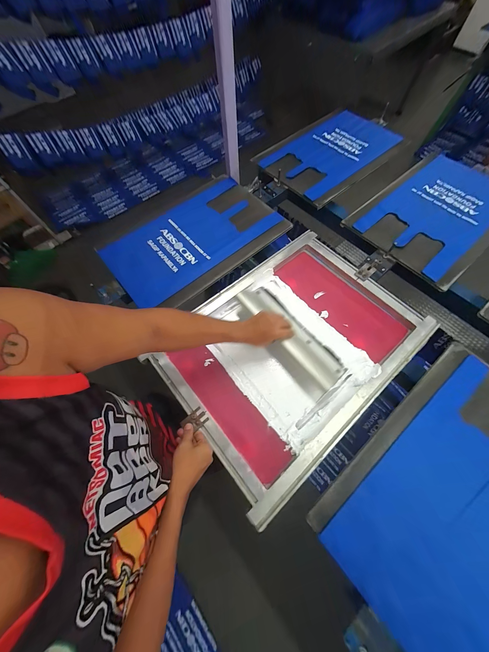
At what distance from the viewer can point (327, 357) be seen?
58.0cm

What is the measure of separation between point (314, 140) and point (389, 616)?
1.54 m

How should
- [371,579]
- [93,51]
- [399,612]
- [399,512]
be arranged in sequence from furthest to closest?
[93,51] → [399,512] → [371,579] → [399,612]

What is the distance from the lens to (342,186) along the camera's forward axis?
899 millimetres

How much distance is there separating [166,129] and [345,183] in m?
2.14

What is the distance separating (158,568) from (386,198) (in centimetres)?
119.8

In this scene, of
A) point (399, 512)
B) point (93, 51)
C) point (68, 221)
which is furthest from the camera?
point (68, 221)

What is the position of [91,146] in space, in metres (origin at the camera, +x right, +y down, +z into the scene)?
(-1.253, -1.467, 1.826)

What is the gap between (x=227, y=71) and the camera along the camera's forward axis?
78.2cm

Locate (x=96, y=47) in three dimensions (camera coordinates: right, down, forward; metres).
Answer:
(-1.045, -1.966, 1.576)

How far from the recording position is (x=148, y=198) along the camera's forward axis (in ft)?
7.17

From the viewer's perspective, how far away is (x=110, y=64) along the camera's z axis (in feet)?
5.64

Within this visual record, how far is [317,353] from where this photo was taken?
1.897ft

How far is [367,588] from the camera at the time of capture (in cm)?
48.9

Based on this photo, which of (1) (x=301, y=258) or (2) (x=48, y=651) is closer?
(2) (x=48, y=651)

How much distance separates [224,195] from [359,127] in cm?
79.9

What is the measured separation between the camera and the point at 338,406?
0.55m

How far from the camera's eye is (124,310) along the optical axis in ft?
1.16

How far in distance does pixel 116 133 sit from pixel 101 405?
2470 mm

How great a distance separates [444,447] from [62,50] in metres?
2.92

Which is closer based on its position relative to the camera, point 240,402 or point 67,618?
point 67,618

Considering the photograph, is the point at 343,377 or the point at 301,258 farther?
the point at 301,258

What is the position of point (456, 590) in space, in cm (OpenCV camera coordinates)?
(41.1, 51.2, 43.3)
